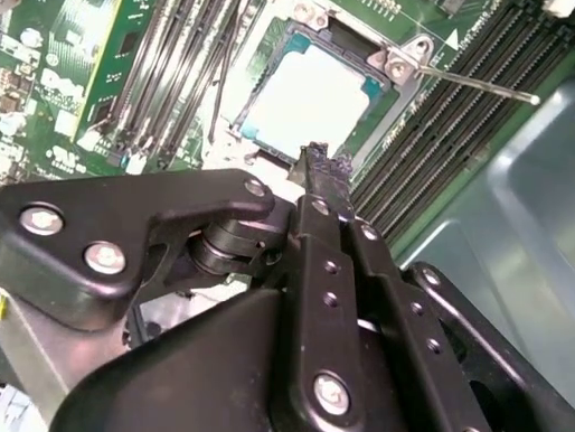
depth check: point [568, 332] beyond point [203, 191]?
Yes.
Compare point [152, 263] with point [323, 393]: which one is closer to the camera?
Point [323, 393].
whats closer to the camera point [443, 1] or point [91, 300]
Point [91, 300].
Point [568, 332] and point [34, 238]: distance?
About 156 mm.
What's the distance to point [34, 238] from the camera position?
About 65 mm.
